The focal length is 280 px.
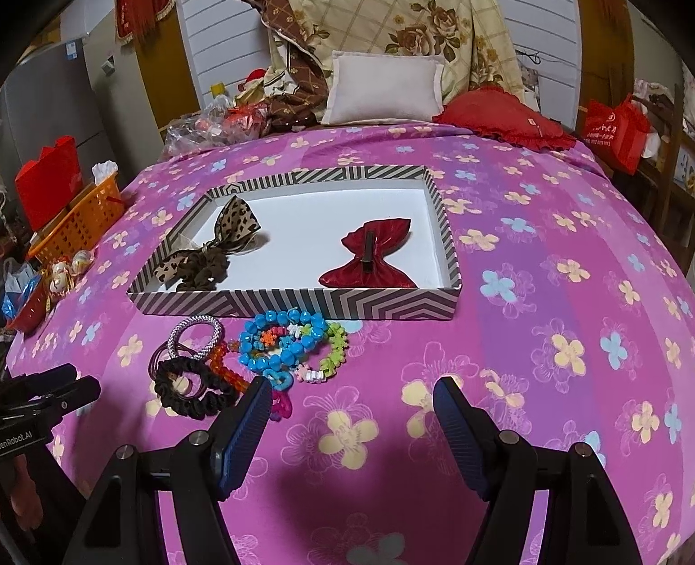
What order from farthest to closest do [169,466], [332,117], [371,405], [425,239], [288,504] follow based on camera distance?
[332,117] → [425,239] → [371,405] → [288,504] → [169,466]

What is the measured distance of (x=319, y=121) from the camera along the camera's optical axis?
0.858 metres

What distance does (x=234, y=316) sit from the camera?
23.0 centimetres

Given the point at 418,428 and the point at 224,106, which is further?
the point at 224,106

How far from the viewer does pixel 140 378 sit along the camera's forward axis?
197mm

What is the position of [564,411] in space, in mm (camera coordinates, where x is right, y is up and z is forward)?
(154, -86, 135)

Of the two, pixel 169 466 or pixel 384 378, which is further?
pixel 384 378

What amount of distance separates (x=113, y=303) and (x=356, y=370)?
1.142ft

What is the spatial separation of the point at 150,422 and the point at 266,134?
0.985 metres

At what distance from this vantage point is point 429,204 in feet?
1.028

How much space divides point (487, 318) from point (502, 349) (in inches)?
1.19

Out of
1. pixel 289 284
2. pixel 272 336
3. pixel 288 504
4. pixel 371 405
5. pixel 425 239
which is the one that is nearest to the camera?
pixel 288 504

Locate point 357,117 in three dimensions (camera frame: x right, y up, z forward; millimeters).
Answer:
(33, 553, 807)

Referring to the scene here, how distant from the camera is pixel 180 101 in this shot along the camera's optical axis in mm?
996

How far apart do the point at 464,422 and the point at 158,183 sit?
2.805ft

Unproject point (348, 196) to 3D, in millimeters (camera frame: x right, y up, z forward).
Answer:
(1, 115, 358)

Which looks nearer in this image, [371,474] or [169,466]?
[169,466]

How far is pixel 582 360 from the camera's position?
15.8cm

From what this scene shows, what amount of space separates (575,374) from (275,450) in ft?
0.749

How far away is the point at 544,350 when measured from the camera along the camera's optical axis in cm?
17.2

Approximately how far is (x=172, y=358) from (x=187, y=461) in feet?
0.549

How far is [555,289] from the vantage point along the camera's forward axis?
0.699 feet

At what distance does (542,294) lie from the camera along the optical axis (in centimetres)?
21.1
